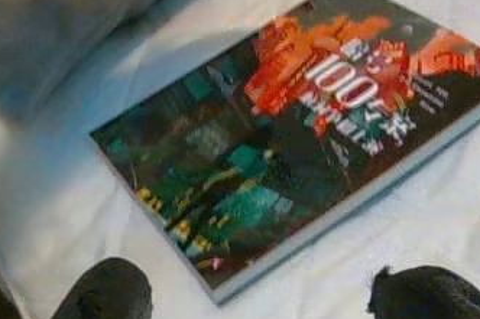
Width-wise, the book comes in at twenty-one centimetres.
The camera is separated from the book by thirty-four centimetres.
